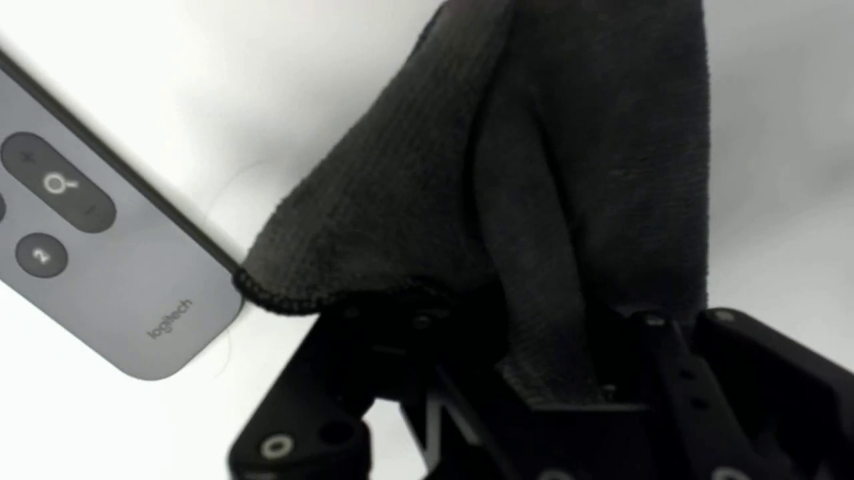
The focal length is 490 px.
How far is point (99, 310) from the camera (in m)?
0.145
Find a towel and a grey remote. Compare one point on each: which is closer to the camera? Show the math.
Towel: pixel (413, 201), depth ~ 11.5 cm
Grey remote: pixel (133, 267), depth ~ 14.3 cm
Compare the depths: 11.5 < 14.3
Closer: towel
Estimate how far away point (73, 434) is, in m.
0.157
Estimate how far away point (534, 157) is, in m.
0.117
